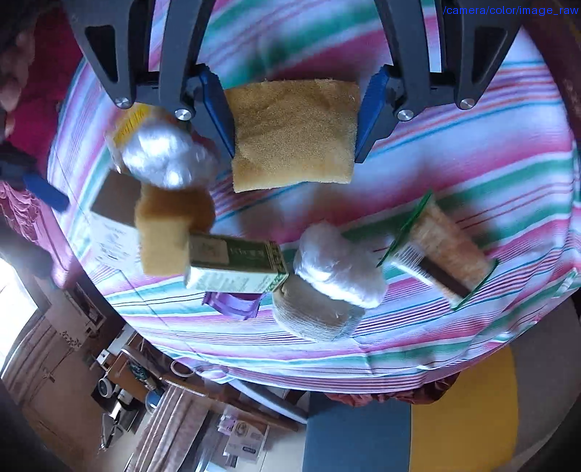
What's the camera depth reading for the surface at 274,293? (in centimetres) 17.3
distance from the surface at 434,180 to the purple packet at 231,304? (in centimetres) 19.2
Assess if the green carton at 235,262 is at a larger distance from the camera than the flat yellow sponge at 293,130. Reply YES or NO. YES
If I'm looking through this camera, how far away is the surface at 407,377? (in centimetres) 21.9
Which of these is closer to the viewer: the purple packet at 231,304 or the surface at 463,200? surface at 463,200
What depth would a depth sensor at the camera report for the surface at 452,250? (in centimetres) 12.6
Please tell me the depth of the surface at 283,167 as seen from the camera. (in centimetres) 11.2
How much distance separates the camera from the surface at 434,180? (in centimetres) 12.8
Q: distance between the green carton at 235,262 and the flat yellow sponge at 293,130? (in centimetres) 8.9
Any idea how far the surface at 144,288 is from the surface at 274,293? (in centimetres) 26.3
